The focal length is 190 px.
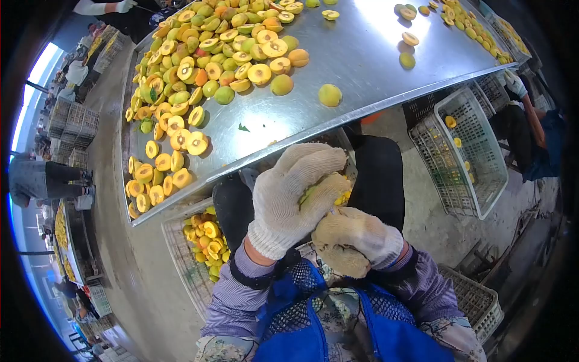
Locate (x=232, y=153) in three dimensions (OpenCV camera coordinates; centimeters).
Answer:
(-16.2, -5.4, 48.0)

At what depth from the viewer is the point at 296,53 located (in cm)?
44.6

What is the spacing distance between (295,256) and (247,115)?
382 millimetres

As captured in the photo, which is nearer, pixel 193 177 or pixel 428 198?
pixel 193 177

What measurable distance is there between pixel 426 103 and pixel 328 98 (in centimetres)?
70.6

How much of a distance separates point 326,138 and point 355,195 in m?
0.363

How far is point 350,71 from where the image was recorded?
1.482ft

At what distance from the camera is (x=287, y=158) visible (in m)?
0.180

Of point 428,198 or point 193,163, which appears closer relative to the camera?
point 193,163

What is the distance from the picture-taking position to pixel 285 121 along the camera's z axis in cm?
46.6

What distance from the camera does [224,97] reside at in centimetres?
47.8

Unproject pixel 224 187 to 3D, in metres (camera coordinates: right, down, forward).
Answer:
(-0.162, 0.033, 0.418)

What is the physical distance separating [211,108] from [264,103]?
0.174 m

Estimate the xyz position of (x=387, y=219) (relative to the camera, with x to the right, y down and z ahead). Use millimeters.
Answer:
(224, 108, 386)

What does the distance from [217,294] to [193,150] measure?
37.8 centimetres

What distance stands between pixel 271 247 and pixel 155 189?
1.628 feet

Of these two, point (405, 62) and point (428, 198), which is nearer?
point (405, 62)

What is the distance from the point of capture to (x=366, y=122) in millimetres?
804

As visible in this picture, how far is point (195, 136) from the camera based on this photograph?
0.462 metres

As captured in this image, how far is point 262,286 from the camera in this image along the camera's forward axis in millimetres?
233

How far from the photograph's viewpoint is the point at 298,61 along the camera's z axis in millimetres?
456
